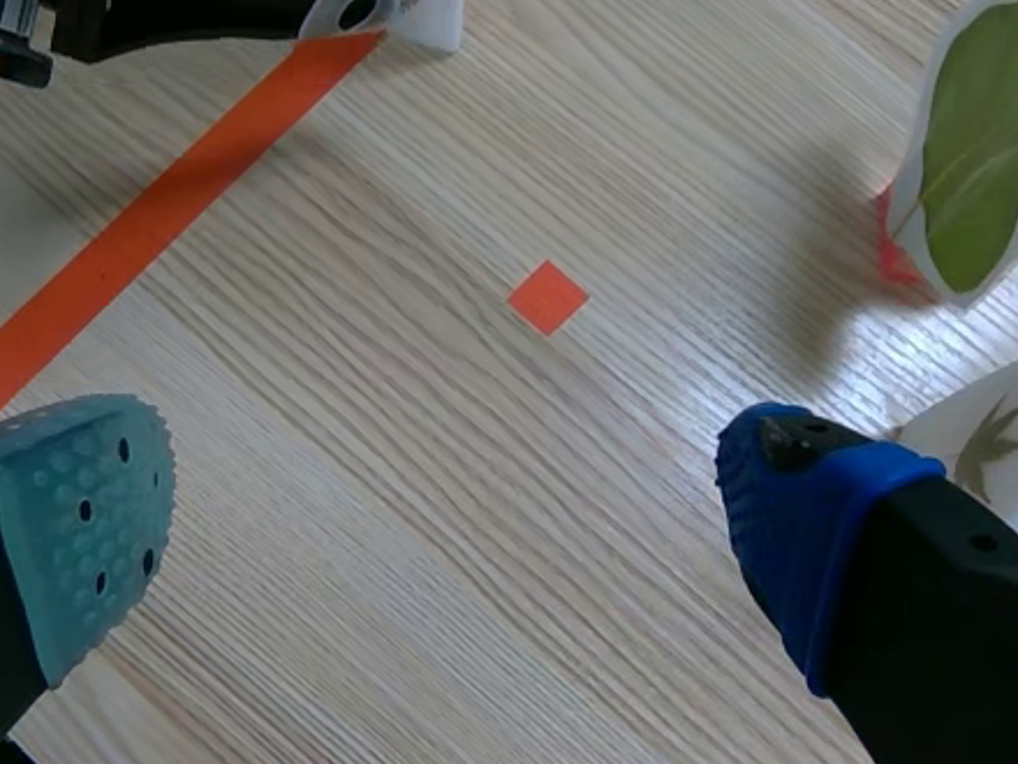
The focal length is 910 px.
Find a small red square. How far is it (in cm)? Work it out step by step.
Pixel: (549, 295)
Edge pixels: (526, 278), (567, 319)
Apparent size = √((567 − 526)² + (319 − 278)²) = 58 px
Physical size ≈ 2.0 cm
Depth = focal length × physical size / apparent size = 910 × 2.0 / 58 = 31.4 cm
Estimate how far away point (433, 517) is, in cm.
29.1
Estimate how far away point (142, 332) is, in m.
0.30
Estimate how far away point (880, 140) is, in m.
0.33
